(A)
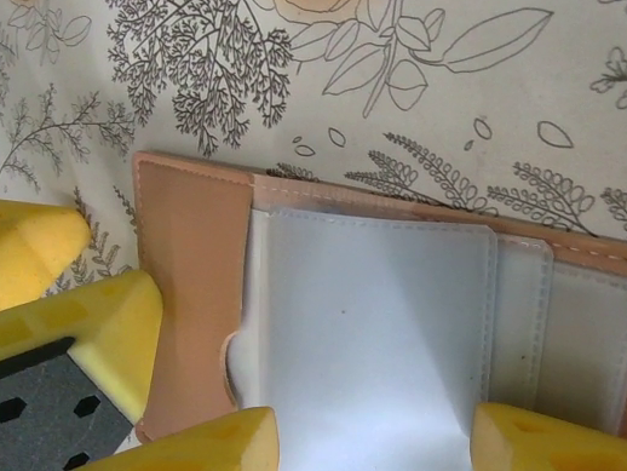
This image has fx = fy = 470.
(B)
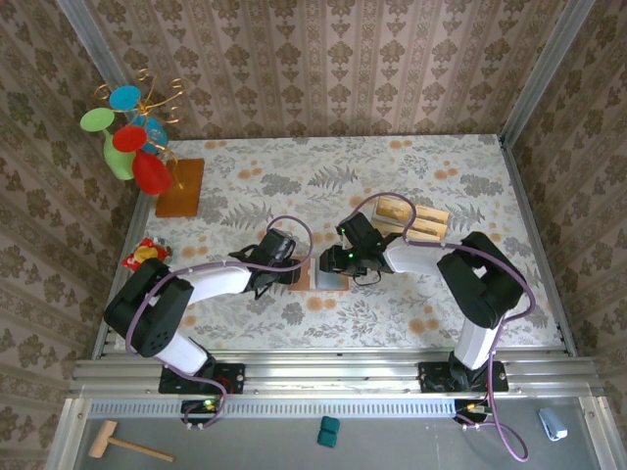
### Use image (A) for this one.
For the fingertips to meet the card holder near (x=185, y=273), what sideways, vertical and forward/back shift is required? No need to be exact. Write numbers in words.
Left: six centimetres, up: one centimetre, forward: five centimetres

